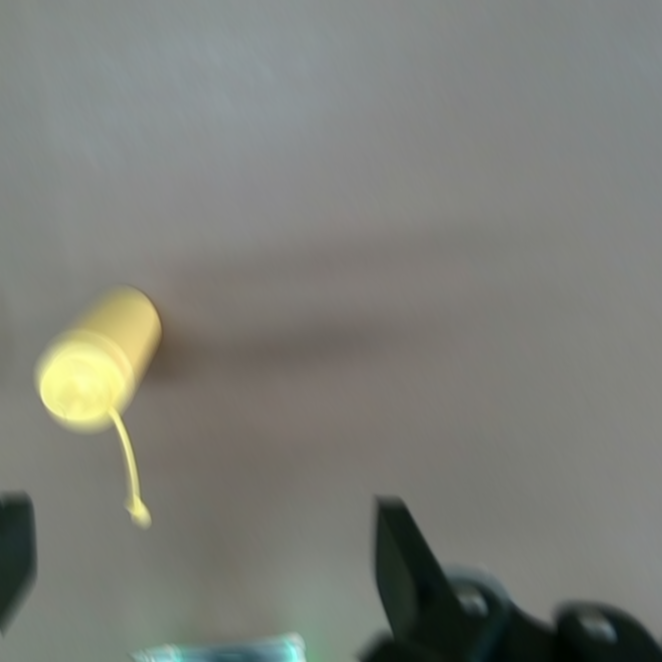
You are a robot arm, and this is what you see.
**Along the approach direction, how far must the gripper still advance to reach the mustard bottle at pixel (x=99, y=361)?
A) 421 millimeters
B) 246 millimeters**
B

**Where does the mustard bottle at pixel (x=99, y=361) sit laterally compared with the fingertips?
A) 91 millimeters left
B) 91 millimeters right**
A

